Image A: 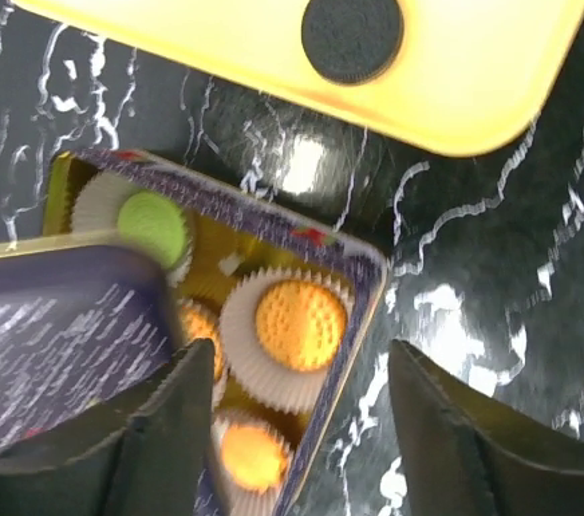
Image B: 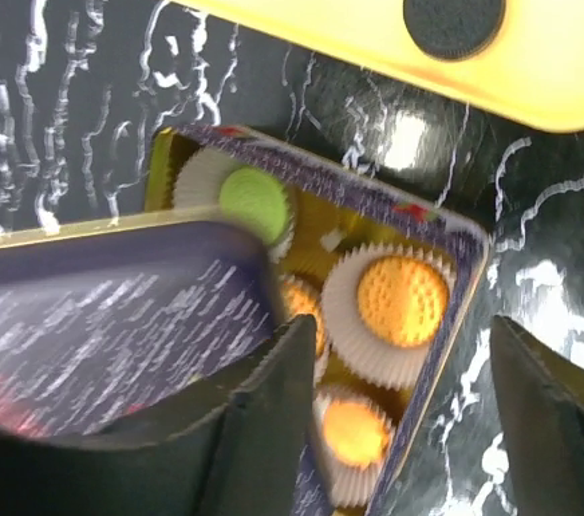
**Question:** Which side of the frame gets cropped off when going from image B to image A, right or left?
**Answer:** left

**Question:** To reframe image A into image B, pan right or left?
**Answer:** left

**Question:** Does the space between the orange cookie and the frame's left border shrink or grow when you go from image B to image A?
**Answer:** shrink

